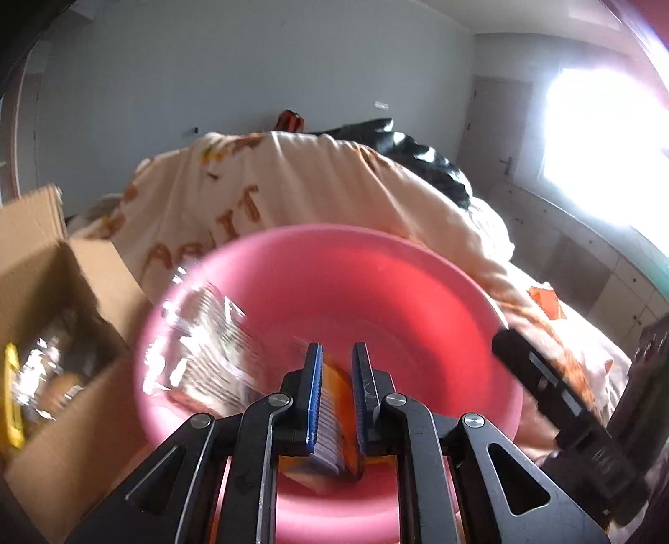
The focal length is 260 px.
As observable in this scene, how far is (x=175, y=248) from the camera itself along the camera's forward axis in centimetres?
43.5

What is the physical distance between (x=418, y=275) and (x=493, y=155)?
3.182m

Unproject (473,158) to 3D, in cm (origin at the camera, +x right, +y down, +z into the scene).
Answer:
(177.0, -159.3, 272.7)

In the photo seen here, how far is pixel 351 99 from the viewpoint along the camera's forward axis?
2200 mm

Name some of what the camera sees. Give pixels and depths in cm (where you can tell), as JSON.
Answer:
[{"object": "clear crinkly packet", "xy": [209, 347]}, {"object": "open cardboard box", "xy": [45, 335]}, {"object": "pink plastic basin", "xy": [402, 301], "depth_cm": 30.4}, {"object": "yellow-orange snack packet", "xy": [335, 422]}]

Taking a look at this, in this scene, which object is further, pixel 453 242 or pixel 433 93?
pixel 433 93

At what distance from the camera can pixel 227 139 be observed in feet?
1.767

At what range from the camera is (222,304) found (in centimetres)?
23.4

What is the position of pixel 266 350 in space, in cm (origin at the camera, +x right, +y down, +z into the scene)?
(-8.1, 7.9, 28.0)

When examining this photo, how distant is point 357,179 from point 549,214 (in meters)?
2.297

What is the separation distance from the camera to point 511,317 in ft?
0.966

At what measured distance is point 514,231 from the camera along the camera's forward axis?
2.067 meters

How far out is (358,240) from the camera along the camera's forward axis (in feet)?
0.994

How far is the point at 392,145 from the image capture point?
661 mm

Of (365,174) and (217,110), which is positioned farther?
(217,110)

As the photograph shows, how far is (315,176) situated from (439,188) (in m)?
0.291

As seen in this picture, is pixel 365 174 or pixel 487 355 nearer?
pixel 487 355

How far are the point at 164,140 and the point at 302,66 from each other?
1.506m
